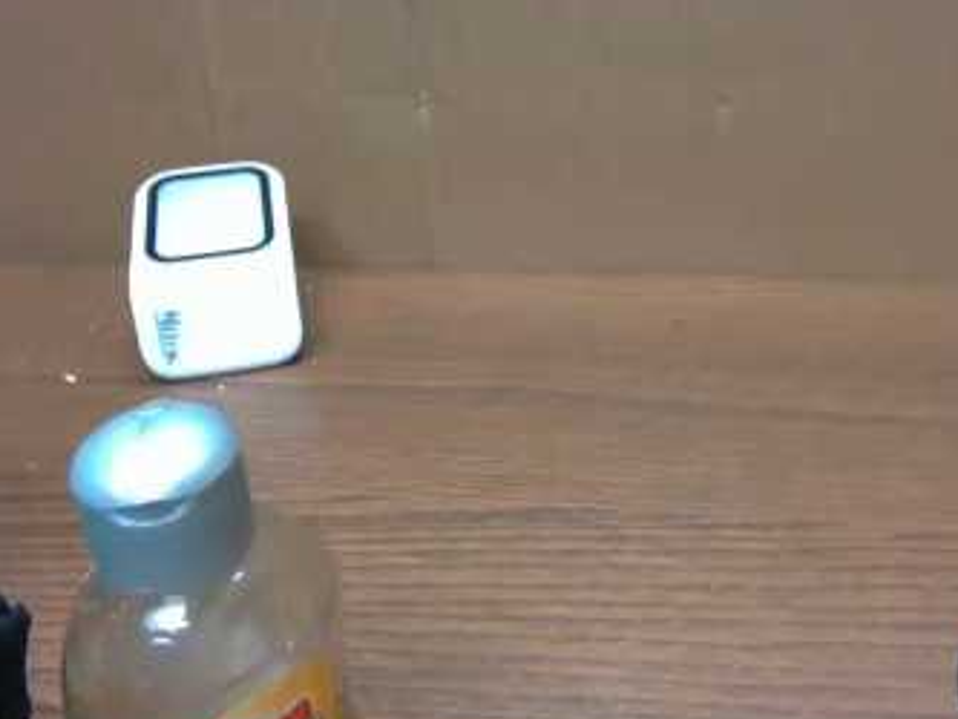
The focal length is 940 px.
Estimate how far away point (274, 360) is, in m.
0.533
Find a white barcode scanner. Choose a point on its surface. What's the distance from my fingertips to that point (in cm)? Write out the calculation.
Where the fingertips would meet: at (516, 646), depth ~ 9.5 cm
White barcode scanner: at (217, 309), depth ~ 51.1 cm
Forward = object depth - fingertip depth = 51.1 - 9.5 = 41.6 cm
Right of the fingertips ~ -16.5 cm
Down from the fingertips ~ -3.2 cm
Total distance = sqrt(forward**2 + right**2 + down**2) = sqrt(41.6**2 + (-16.5)**2 + (-3.2)**2) = 44.9 cm
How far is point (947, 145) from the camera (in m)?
0.563
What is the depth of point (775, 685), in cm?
31.7
